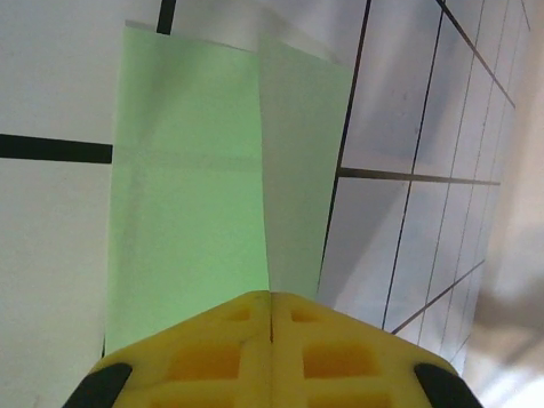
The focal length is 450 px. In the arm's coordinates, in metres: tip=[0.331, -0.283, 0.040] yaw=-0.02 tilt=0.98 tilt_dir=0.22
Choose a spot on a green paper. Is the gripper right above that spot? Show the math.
Green paper: at (193, 205)
Going straight down, the gripper lands at: (166, 273)
Gap right in the image ≈ 0.010 m
Gap up in the image ≈ 0.014 m
Image right, in the arm's axes = (cos(yaw), sin(yaw)) = (cos(-0.02), sin(-0.02)) = (1.000, -0.020)
Image up, in the arm's axes = (-sin(yaw), cos(yaw)) = (0.020, 1.000)
Move = gap right × image right + gap up × image up = 0.010 × (1.000, -0.020) + 0.014 × (0.020, 1.000) = (0.010, 0.014) m
New position = tip + move = (0.331, -0.283) + (0.010, 0.014) = (0.341, -0.269) m
Distance to move = √(0.010² + 0.014²) = 0.017 m
Lined up (within 0.02 m)? 0.017 < 0.02, so yes
